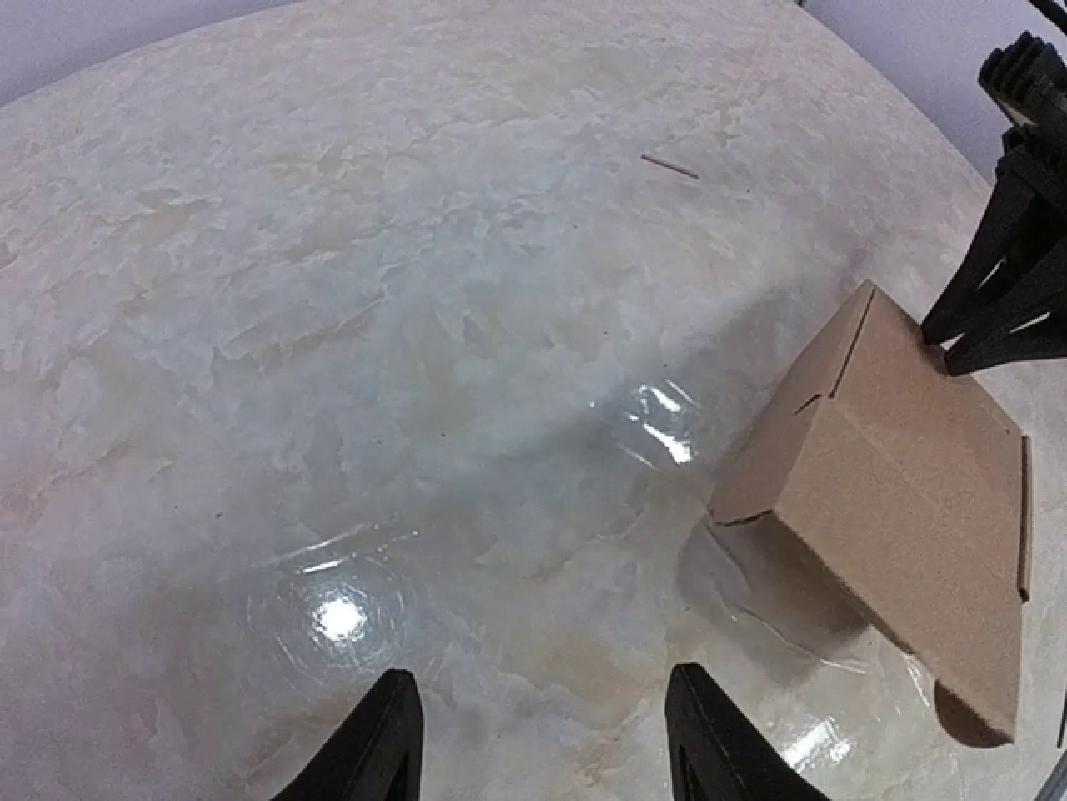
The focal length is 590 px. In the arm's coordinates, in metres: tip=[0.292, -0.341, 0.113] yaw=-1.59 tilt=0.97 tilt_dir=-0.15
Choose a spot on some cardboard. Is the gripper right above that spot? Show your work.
Cardboard: pixel (884, 463)
Going straight down, the gripper lands at: (489, 695)
Offset right in the picture ≈ 0.114 m
Offset up in the picture ≈ 0.058 m
Picture right, in the arm's axes = (cos(yaw), sin(yaw)) = (cos(-1.59), sin(-1.59)) = (-0.019, -1.000)
Picture up, in the arm's axes = (-sin(yaw), cos(yaw)) = (1.000, -0.019)
Move = offset right × picture right + offset up × picture up = 0.114 × (-0.019, -1.000) + 0.058 × (1.000, -0.019) = (0.056, -0.115) m
Target = tip + move = (0.292, -0.341) + (0.056, -0.115) = (0.348, -0.456) m
Distance to move = √(0.056² + (-0.115)²) = 0.128 m
Lined up (within 0.02 m)? 0.128 ≥ 0.02, so no
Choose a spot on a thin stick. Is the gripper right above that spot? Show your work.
Thin stick: pixel (646, 157)
Going straight down, the gripper lands at: (489, 695)
Offset right in the picture ≈ 0.086 m
Offset up in the picture ≈ 0.282 m
Picture right, in the arm's axes = (cos(yaw), sin(yaw)) = (cos(-1.59), sin(-1.59)) = (-0.019, -1.000)
Picture up, in the arm's axes = (-sin(yaw), cos(yaw)) = (1.000, -0.019)
Move = offset right × picture right + offset up × picture up = 0.086 × (-0.019, -1.000) + 0.282 × (1.000, -0.019) = (0.280, -0.091) m
Target = tip + move = (0.292, -0.341) + (0.280, -0.091) = (0.572, -0.432) m
Distance to move = √(0.280² + (-0.091)²) = 0.294 m
Lined up (within 0.02 m)? 0.294 ≥ 0.02, so no
